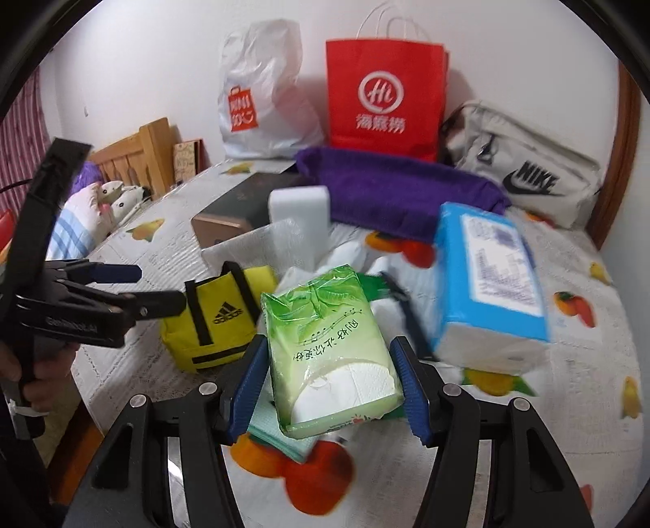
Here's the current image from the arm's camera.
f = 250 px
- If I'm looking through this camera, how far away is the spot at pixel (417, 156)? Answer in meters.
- It's 0.423 m away.
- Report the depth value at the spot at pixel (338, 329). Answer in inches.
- Estimated at 4.2 in.
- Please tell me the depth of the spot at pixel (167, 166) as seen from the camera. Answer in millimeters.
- I'd estimate 770 mm.
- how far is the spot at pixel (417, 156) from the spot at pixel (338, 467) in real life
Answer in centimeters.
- Looks like 49.0 cm.
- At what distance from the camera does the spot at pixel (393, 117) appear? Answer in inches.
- It's about 15.5 in away.
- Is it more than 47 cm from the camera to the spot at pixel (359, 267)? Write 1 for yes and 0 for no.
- 0
